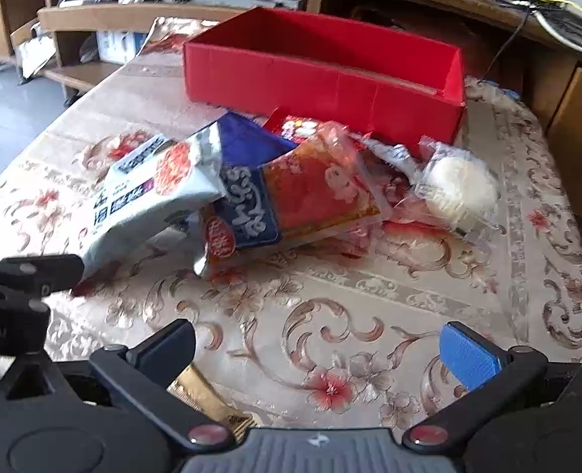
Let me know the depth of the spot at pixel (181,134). 34.4 cm
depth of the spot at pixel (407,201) 26.7 cm
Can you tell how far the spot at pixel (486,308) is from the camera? 23.9 cm
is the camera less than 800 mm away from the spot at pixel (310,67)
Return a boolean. true
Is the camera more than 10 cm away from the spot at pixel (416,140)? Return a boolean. true
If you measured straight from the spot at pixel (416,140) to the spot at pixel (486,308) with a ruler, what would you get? 16.8 cm
